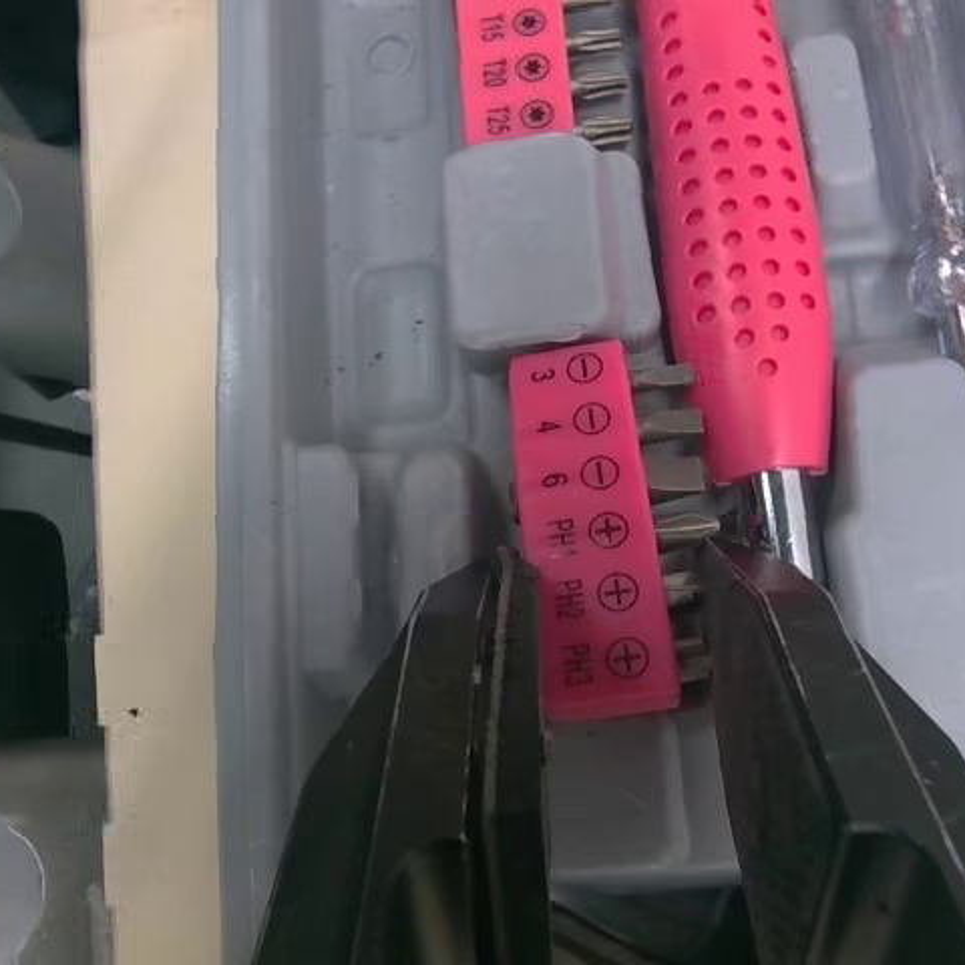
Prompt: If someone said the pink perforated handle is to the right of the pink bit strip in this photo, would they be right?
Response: yes

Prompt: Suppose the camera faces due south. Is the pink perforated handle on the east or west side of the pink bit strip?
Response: west

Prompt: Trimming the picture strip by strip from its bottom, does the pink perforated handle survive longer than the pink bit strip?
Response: yes

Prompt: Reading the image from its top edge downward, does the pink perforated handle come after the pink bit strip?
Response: no

